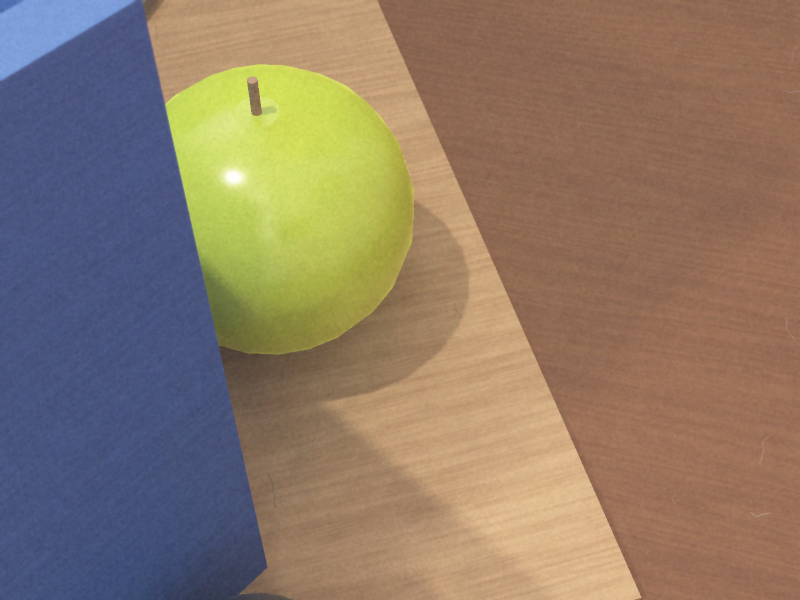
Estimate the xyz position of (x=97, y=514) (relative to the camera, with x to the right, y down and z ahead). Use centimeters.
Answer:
(-5.4, 3.8, 20.2)

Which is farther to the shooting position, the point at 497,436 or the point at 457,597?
the point at 497,436

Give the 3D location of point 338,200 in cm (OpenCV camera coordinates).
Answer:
(-1.4, -2.3, 26.7)

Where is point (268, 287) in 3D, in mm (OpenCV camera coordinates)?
(-31, -3, 267)

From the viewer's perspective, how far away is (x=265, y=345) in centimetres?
28.5

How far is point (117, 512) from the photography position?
0.678ft

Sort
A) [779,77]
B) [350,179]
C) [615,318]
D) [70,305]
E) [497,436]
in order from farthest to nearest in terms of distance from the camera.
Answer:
[779,77]
[615,318]
[497,436]
[350,179]
[70,305]

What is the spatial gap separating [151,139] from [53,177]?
0.62 inches

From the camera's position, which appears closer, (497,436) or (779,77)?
(497,436)

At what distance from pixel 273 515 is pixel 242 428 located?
0.088 ft

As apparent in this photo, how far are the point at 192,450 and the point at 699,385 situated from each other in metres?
0.154

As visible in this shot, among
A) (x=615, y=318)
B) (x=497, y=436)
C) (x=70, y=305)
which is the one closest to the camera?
(x=70, y=305)

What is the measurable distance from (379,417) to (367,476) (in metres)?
0.018

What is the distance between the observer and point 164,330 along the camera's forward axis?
18.5 centimetres

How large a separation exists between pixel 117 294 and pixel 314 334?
11.5 centimetres

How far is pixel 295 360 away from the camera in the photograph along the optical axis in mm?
312

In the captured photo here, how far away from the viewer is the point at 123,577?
0.223m

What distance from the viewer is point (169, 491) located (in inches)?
8.54

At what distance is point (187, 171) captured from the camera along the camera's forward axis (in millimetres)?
266

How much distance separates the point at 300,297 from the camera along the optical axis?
270mm

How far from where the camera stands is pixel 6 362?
0.160m

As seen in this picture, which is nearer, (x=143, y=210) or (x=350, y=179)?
(x=143, y=210)
